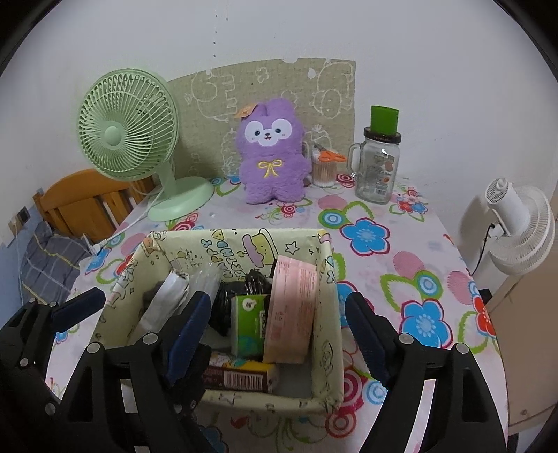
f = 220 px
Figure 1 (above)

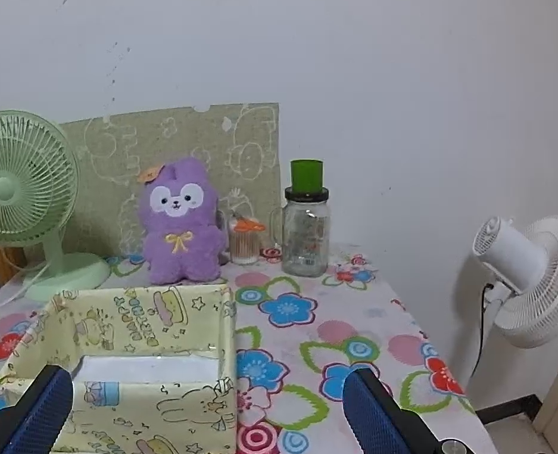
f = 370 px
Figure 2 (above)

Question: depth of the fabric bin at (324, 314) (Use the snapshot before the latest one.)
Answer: 144mm.

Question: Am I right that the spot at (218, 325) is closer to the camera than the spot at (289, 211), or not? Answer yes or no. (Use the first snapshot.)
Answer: Yes.

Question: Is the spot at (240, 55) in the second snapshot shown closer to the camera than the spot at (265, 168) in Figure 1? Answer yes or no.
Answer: No.

